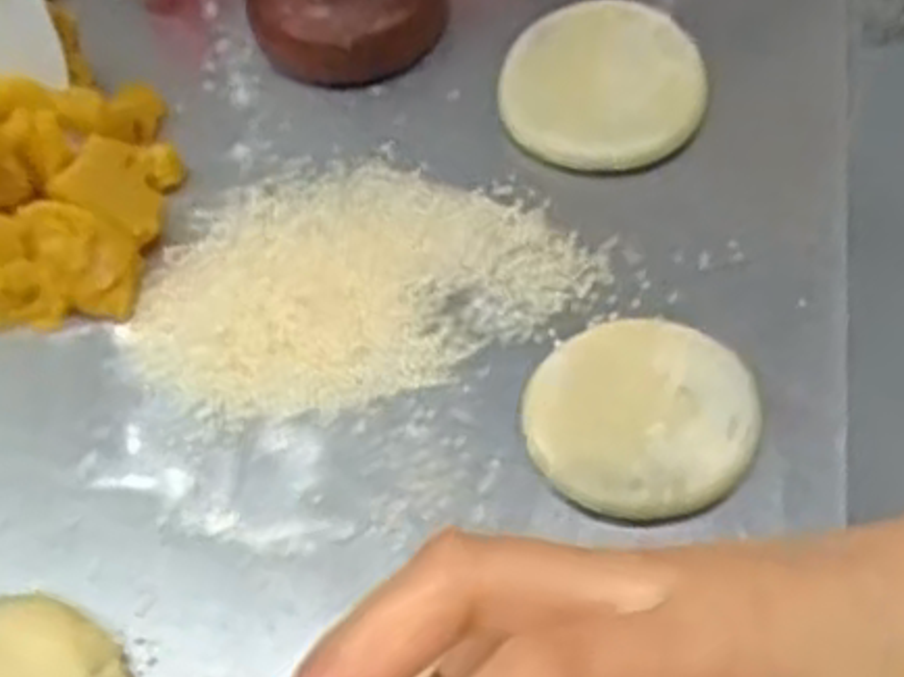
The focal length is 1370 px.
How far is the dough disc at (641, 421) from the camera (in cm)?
40.4
